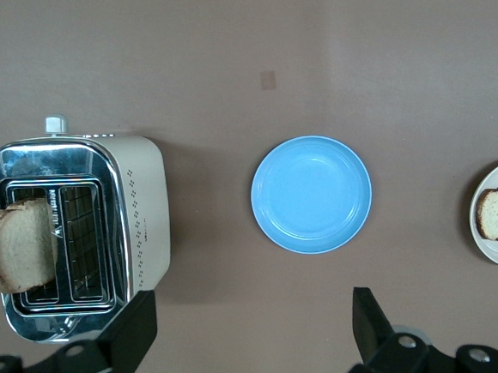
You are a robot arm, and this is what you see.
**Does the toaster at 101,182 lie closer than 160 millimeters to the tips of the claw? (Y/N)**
N.

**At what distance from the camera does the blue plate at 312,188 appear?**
558 millimeters.

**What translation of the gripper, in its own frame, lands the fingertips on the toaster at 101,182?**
189 millimeters to the left, 31 millimeters up, 213 millimeters forward.

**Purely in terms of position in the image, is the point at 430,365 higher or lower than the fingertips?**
Lower.

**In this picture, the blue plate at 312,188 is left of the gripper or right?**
Right.

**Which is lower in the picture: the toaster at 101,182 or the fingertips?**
The fingertips.

